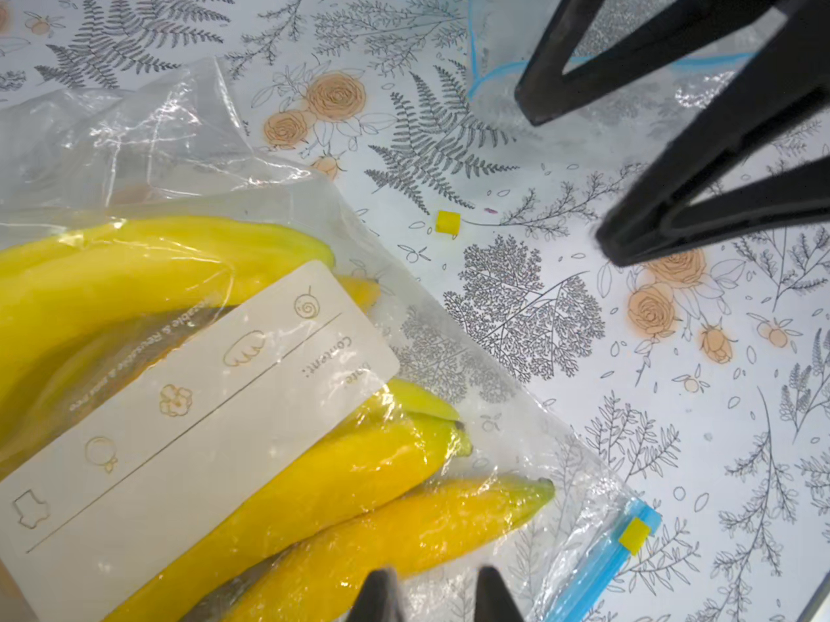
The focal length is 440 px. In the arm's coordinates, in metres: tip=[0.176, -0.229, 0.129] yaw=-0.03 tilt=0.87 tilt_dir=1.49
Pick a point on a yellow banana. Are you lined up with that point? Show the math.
Yellow banana: at (360, 467)
Spot straight below the gripper: (413, 565)
Error right in the image ≈ -0.021 m
Error up in the image ≈ 0.031 m
Image right, in the arm's axes = (cos(yaw), sin(yaw)) = (cos(-0.03), sin(-0.03)) = (1.000, -0.030)
Image up, in the arm's axes = (-sin(yaw), cos(yaw)) = (0.030, 1.000)
Move = error right * image right + error up * image up = -0.021 * (1.000, -0.030) + 0.031 * (0.030, 1.000) = (-0.020, 0.032) m
New position = tip + move = (0.176, -0.229) + (-0.020, 0.032) = (0.156, -0.197) m
Length of the move = sqrt((-0.020)^2 + 0.032^2) = 0.038 m
Lined up (within 0.02 m)? 0.038 >= 0.02, so no
